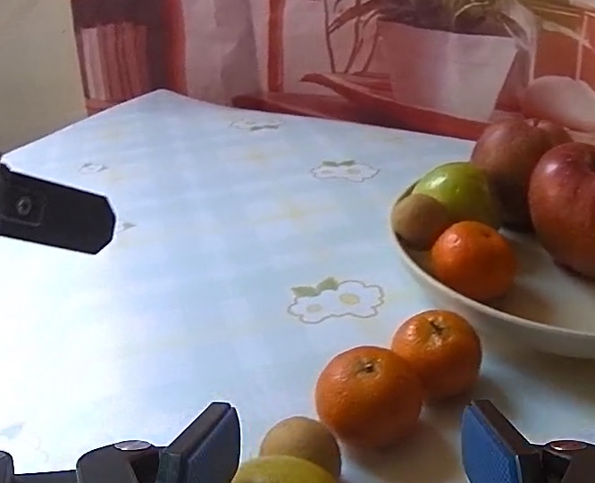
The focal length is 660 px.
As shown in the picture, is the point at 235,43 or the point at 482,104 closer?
the point at 482,104

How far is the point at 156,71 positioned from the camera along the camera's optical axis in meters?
0.798

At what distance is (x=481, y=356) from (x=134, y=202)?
0.271m

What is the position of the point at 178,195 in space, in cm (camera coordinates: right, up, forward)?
(-8.1, 3.1, 44.8)

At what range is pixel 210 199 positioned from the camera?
17.20 inches

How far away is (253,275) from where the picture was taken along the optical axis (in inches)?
13.67

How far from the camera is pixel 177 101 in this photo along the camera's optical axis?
665mm

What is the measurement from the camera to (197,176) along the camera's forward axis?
47.3 cm

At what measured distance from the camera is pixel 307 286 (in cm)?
33.4

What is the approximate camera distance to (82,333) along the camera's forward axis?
1.015 ft

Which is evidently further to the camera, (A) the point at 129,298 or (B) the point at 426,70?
(B) the point at 426,70

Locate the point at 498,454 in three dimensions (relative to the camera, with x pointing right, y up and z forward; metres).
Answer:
(0.033, -0.036, 0.104)

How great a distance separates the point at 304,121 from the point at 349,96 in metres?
0.131

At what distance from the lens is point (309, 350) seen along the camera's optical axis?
28.8 centimetres

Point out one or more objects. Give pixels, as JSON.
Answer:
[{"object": "bowl", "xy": [568, 330]}, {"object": "small brown fruit", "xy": [302, 445]}]

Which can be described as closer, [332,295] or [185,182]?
[332,295]

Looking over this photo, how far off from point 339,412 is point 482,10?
0.464m

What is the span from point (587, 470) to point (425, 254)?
0.746 ft
